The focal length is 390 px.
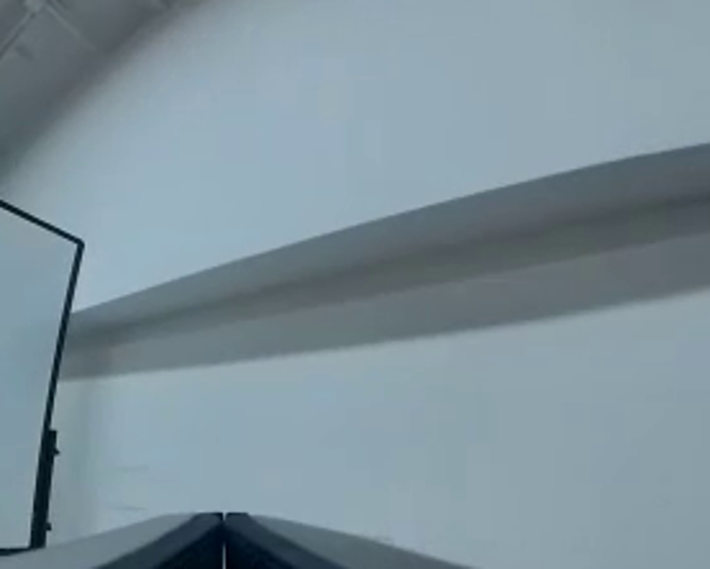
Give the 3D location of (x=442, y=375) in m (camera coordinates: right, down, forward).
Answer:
(0.149, 0.148, 0.662)

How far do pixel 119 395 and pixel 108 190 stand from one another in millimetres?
651

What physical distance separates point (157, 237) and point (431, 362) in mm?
665

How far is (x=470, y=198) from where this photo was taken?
0.603 m

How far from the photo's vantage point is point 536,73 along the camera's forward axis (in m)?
0.642

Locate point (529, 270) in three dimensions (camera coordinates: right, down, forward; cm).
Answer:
(29.7, -2.6, 68.2)

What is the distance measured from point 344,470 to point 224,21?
141.4cm

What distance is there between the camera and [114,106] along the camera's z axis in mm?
1303

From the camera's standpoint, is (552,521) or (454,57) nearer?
(552,521)

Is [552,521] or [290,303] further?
[290,303]

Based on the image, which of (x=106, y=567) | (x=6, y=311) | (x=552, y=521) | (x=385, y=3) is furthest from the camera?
(x=385, y=3)

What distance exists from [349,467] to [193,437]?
1.209ft

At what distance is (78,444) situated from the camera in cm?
87.0

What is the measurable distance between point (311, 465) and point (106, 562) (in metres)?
0.663

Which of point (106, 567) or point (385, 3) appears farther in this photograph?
point (385, 3)

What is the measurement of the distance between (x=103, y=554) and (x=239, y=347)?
0.783 meters

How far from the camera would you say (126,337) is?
960 mm

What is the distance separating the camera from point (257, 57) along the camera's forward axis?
98.5 cm

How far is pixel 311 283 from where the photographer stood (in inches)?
32.20

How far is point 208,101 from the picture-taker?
992 millimetres

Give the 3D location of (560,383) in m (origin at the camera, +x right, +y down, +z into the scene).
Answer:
(0.322, 0.143, 0.599)

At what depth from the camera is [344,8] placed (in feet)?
3.042

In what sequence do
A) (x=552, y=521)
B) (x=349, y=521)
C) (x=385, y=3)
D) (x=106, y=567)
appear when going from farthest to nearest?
(x=385, y=3) → (x=349, y=521) → (x=552, y=521) → (x=106, y=567)
